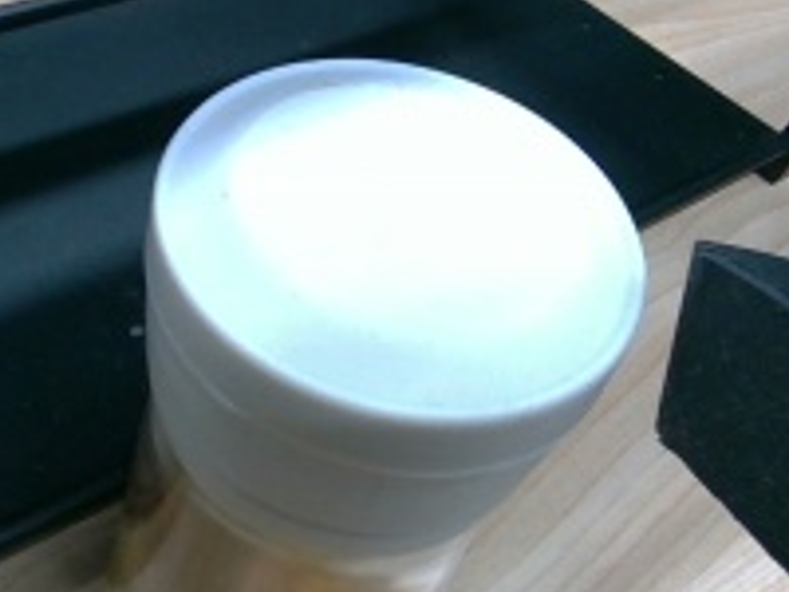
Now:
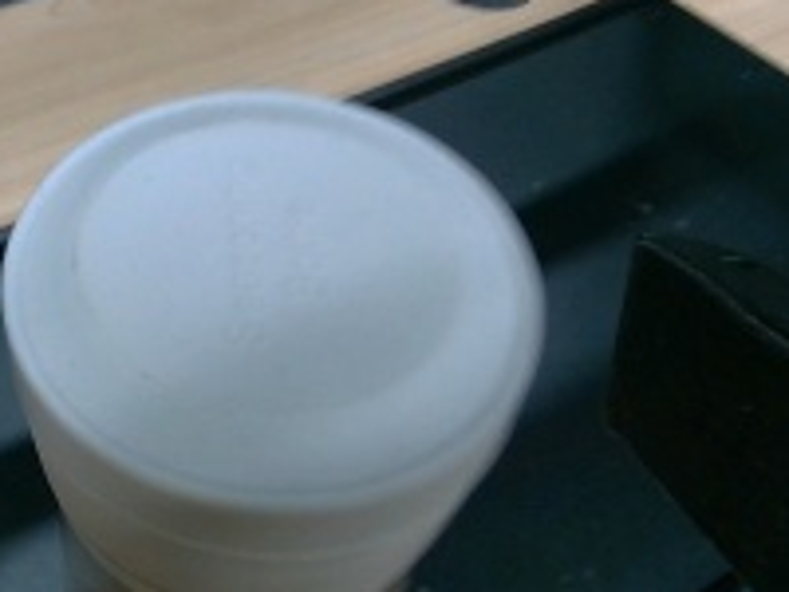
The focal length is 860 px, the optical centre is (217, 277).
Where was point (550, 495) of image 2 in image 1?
hidden
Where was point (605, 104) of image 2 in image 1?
out of view
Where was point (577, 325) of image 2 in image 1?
hidden
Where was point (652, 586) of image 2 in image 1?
hidden
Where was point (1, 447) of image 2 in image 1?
out of view
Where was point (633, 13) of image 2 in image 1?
out of view
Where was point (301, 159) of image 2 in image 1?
out of view
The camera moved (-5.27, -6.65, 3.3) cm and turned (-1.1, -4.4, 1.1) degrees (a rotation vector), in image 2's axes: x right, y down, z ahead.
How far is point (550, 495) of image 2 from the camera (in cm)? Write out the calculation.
Same point in image 1: hidden, so can't triangulate
Estimated depth ≈ 22.4 cm
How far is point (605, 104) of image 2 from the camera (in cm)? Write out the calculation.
Same point in image 1: out of view, so can't triangulate
Estimated depth ≈ 32.6 cm
